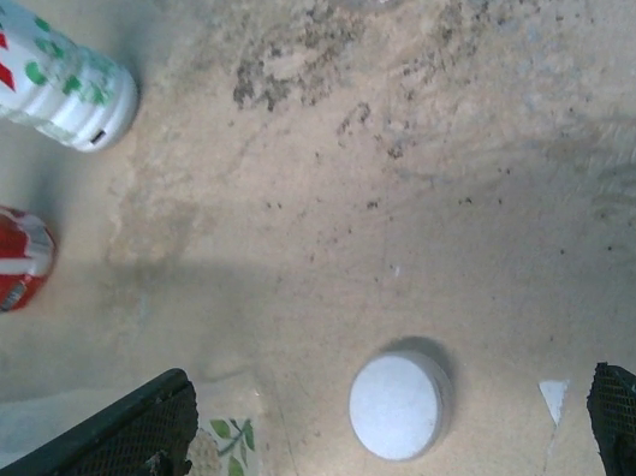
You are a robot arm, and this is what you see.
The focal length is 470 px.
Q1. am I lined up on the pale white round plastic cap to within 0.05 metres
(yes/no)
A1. no

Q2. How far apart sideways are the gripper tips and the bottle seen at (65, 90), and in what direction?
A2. 0.199 metres to the left

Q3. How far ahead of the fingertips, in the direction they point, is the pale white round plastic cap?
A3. around 0.052 metres

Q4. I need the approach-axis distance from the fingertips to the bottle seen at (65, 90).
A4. around 0.219 metres

